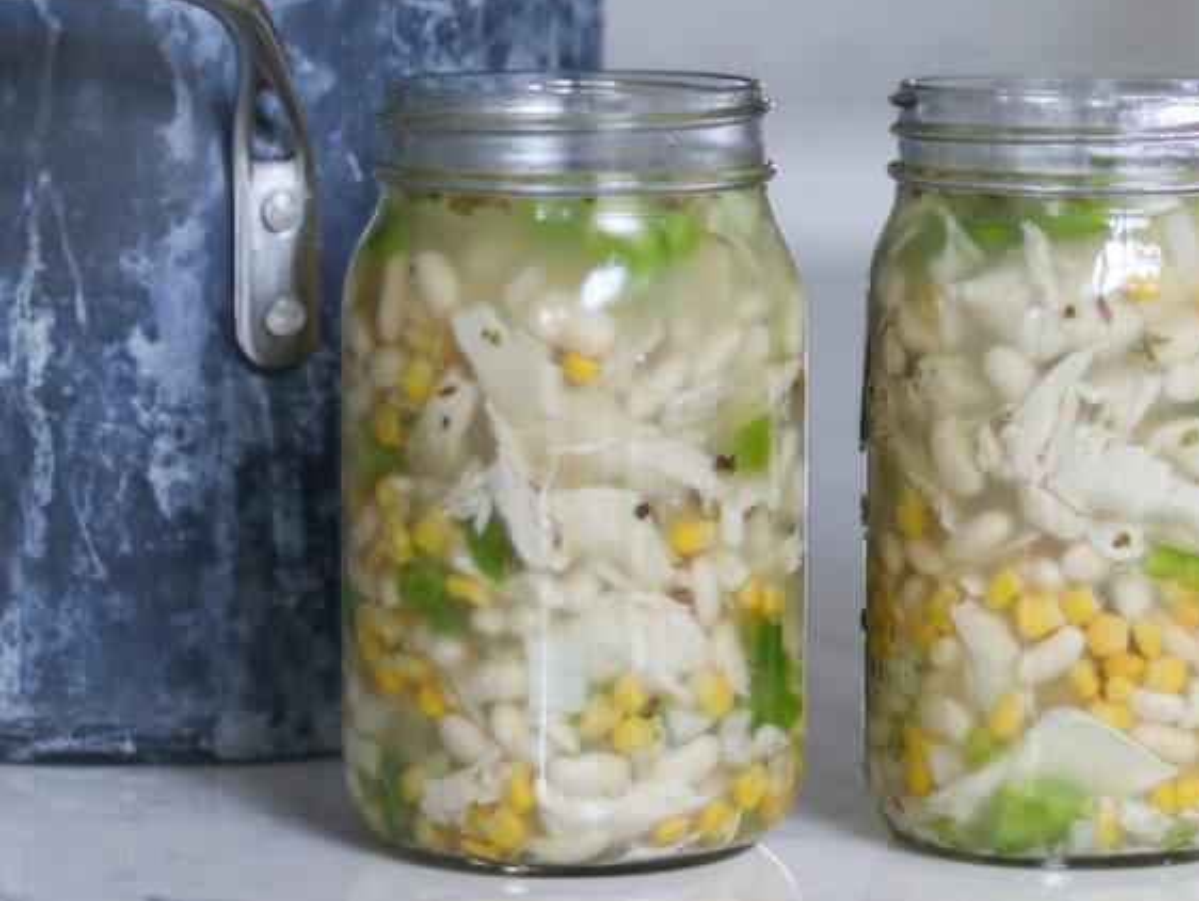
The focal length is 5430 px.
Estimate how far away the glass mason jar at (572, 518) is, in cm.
112.8
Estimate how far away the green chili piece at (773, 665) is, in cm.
114.6
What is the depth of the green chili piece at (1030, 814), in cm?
113.9
